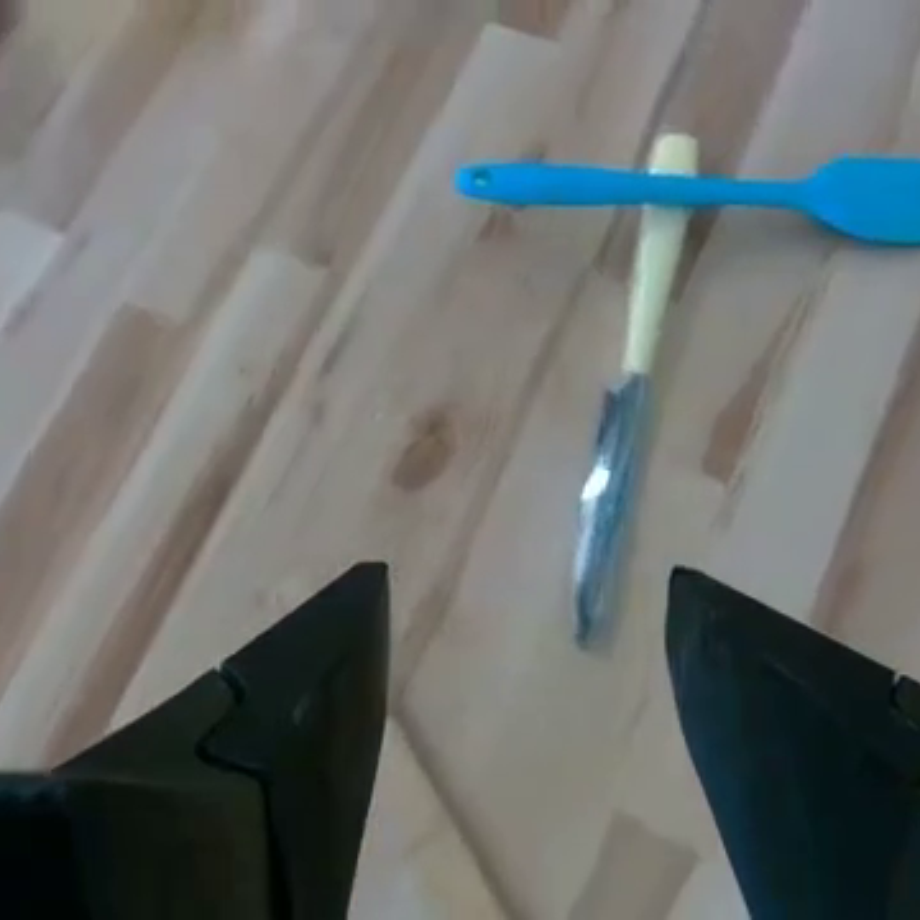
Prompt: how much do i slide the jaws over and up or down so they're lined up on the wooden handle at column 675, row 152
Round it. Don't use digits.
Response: nine centimetres right, then six centimetres up

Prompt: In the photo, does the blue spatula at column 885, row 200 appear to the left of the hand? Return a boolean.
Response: false

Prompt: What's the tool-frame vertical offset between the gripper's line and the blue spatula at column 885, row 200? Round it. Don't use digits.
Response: four centimetres up

